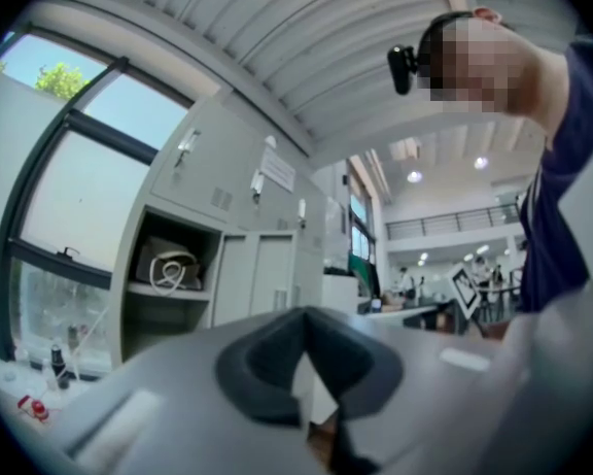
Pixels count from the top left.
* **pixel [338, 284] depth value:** 92.6 cm
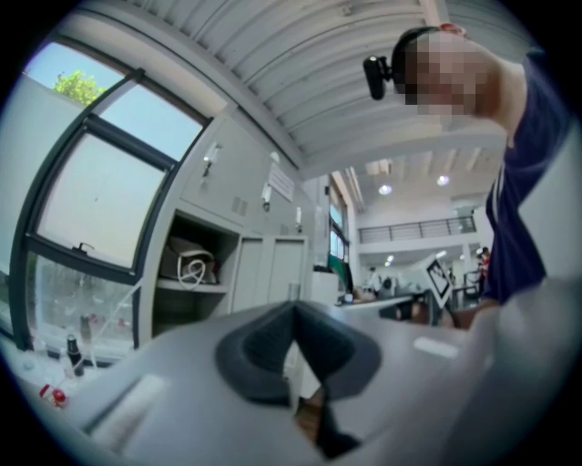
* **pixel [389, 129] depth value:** 119.2 cm
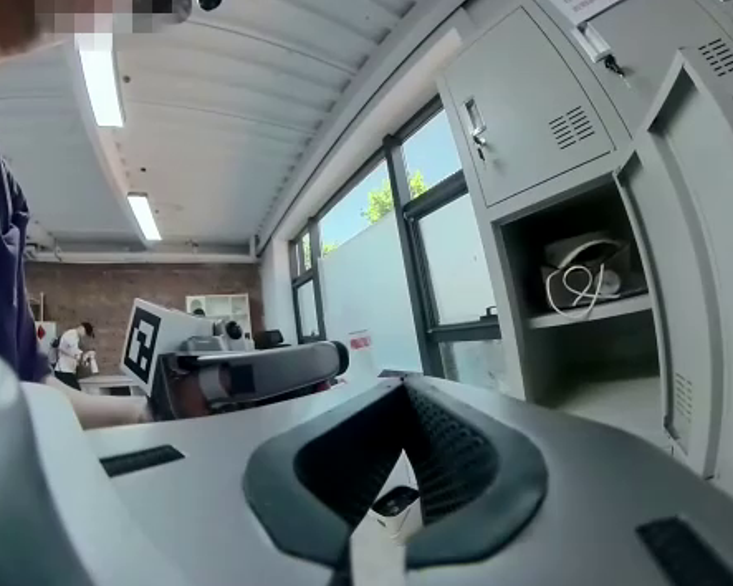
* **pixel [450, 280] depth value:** 142.8 cm
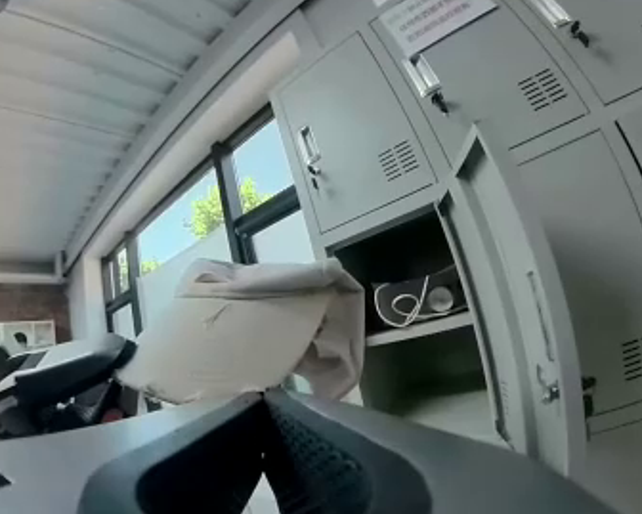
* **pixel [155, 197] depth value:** 229.0 cm
